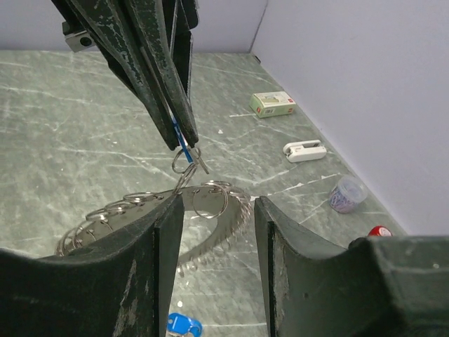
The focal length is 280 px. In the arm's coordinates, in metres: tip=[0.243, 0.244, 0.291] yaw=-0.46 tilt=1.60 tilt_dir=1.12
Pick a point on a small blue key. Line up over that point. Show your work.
Small blue key: at (179, 324)
Where the gripper would land: (166, 318)
Offset right in the picture: about 0.018 m
Offset up in the picture: about -0.007 m
Picture right, in the arm's axes = (cos(yaw), sin(yaw)) = (cos(-0.46), sin(-0.46)) = (0.896, -0.444)
Picture up, in the arm's axes = (-sin(yaw), cos(yaw)) = (0.444, 0.896)
Move = offset right * picture right + offset up * picture up = 0.018 * (0.896, -0.444) + (-0.007) * (0.444, 0.896) = (0.013, -0.014) m
Goal = tip + move = (0.243, 0.244) + (0.013, -0.014) = (0.256, 0.230) m
Length of the move = sqrt(0.013^2 + (-0.014)^2) = 0.019 m
Lined up to begin with (within 0.02 m)? 0.019 < 0.02, so yes
